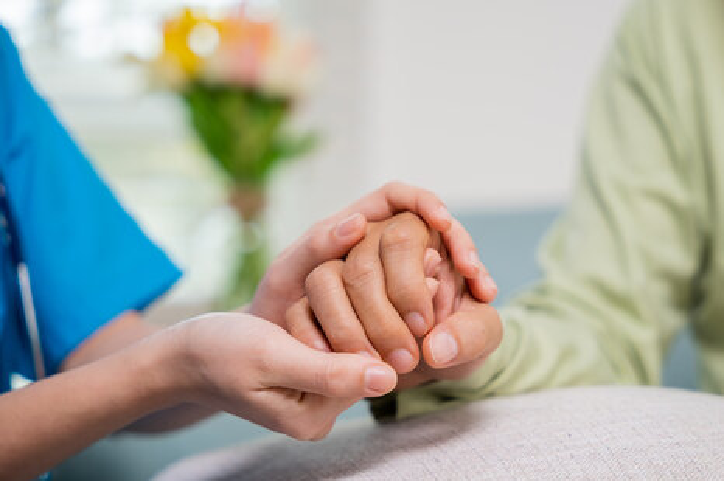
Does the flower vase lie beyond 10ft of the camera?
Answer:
No
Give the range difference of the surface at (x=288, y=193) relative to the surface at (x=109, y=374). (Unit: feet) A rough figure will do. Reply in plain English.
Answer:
The distance from the camera to the surface at (x=288, y=193) exceeds that to the surface at (x=109, y=374) by 5ft.
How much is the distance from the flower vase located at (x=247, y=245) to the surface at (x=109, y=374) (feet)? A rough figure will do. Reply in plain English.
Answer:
From the flower vase located at (x=247, y=245) to the surface at (x=109, y=374) it is 3ft.
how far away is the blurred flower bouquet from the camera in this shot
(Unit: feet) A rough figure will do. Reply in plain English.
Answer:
Looking through the camera, the blurred flower bouquet is about 5ft away.
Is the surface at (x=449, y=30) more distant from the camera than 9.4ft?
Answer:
No
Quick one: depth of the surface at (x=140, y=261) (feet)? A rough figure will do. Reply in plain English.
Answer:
From the lens, the surface at (x=140, y=261) is about 3ft away.
